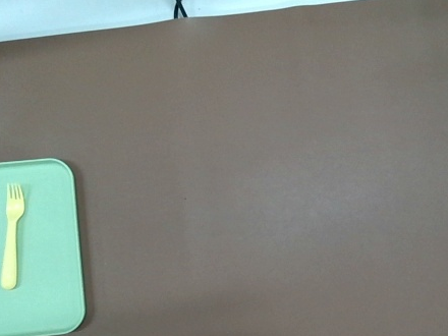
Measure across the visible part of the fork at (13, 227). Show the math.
Physical size ≈ 15.9 cm
Opposite edges: (9, 289), (16, 184)
Size in the image = √((16 − 9)² + (289 − 184)²) = 105 px
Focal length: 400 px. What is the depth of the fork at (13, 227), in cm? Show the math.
Distance from the camera = focal length × physical size / size in the image = 400 × 15.9 / 105 = 60.6 cm
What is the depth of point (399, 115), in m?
0.636
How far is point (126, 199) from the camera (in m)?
0.606
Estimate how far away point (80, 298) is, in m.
0.591
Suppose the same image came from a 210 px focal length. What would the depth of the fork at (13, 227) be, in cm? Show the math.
Distance from the camera = focal length × physical size / size in the image = 210 × 15.9 / 105 = 31.8 cm
